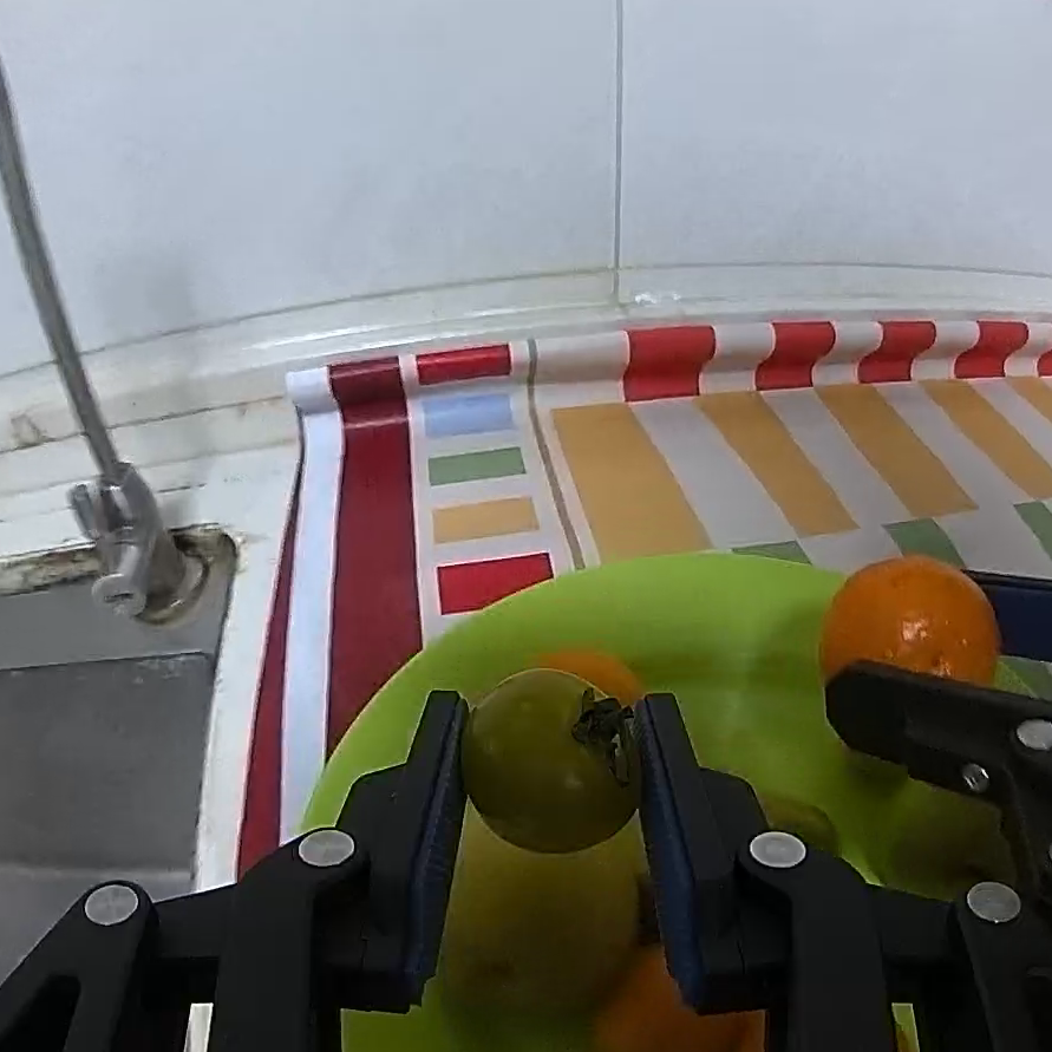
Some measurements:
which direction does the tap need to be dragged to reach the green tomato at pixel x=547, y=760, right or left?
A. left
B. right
B.
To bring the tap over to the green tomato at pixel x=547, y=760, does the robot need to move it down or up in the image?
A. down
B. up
A.
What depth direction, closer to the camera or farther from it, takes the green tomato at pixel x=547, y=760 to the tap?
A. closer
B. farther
B.
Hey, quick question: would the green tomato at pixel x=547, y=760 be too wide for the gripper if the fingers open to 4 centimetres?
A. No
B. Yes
A.
